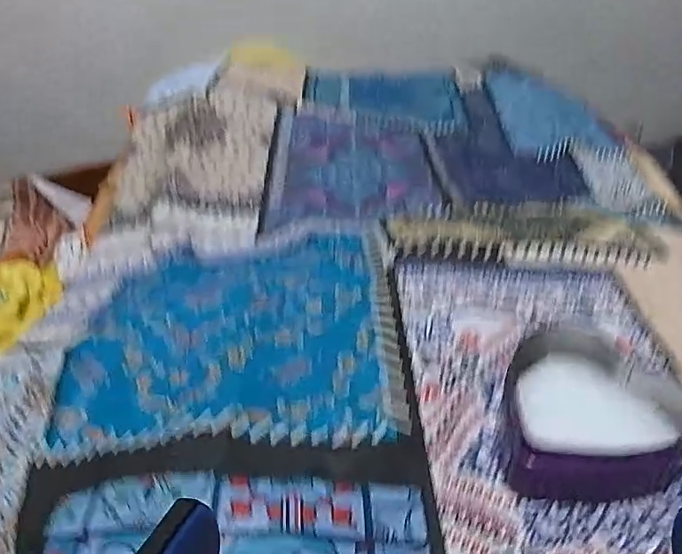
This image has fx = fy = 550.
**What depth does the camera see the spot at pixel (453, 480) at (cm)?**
23.6 cm

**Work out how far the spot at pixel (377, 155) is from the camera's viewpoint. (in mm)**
668 mm

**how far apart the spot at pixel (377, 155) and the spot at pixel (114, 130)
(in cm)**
115.6 cm

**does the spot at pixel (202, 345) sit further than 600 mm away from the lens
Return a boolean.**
false

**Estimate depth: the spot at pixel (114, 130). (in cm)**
151.0 cm

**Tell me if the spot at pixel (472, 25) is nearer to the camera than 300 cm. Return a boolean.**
true

